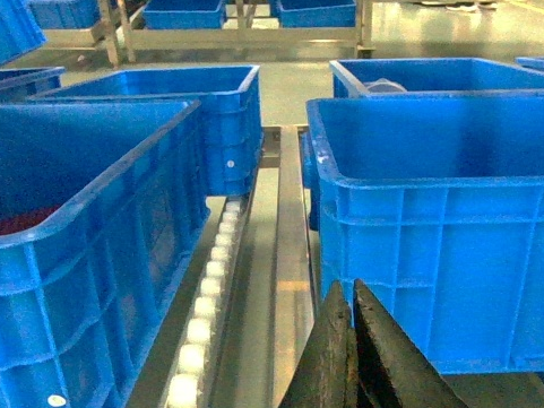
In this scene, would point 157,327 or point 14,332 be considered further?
point 157,327

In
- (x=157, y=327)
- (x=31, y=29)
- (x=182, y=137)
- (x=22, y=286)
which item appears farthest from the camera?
(x=31, y=29)

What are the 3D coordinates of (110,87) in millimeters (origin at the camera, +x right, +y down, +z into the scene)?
(-331, -241, 954)

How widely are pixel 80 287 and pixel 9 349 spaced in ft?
0.156

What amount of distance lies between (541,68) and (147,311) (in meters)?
0.908

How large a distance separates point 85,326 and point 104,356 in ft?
0.115

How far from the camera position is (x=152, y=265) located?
1.387 feet

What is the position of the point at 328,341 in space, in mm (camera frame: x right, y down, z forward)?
(10, 23, 77)

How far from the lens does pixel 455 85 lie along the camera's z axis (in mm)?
999

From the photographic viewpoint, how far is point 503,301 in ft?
1.033

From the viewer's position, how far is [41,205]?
26.78 inches

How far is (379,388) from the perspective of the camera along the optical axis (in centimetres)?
7.3

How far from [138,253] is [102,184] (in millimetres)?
92

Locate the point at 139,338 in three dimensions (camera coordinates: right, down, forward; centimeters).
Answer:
(-10.8, 11.0, 38.2)

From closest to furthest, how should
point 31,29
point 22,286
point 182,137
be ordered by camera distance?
1. point 22,286
2. point 182,137
3. point 31,29

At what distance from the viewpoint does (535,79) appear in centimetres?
74.8

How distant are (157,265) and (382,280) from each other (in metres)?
0.224

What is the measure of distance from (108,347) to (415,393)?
28.5 cm

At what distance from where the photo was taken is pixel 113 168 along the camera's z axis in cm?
33.8

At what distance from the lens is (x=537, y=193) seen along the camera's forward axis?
27.7cm

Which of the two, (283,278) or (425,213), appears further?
(283,278)

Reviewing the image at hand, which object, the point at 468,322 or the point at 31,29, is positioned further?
the point at 31,29

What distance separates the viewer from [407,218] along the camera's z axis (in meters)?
0.289
